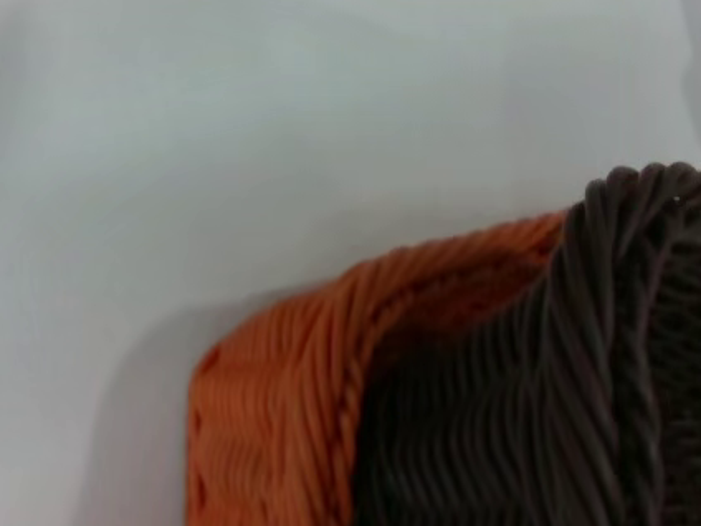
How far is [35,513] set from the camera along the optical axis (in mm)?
268

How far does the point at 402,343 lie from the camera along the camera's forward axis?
235 mm

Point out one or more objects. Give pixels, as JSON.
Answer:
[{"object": "brown basket", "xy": [625, 419]}]

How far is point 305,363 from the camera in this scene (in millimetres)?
214

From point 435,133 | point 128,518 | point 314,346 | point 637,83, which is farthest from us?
point 637,83

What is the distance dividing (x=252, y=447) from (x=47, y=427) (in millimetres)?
64

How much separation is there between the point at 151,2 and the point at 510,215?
172 millimetres

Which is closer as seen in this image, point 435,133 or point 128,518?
point 128,518

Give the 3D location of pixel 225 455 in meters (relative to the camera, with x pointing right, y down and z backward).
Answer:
(-0.032, 0.049, -0.254)

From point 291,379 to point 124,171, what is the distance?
0.089 metres

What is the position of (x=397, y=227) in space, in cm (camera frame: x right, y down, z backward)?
(1.6, -1.2, -34.7)

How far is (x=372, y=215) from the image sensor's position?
1.111 ft

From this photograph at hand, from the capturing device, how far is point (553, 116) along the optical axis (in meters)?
0.398

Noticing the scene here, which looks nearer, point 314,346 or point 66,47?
point 314,346

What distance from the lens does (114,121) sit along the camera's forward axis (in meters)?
0.269

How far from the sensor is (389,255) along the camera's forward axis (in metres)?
0.229

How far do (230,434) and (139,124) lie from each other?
0.089 meters

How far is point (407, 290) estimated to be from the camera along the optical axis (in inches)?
9.03
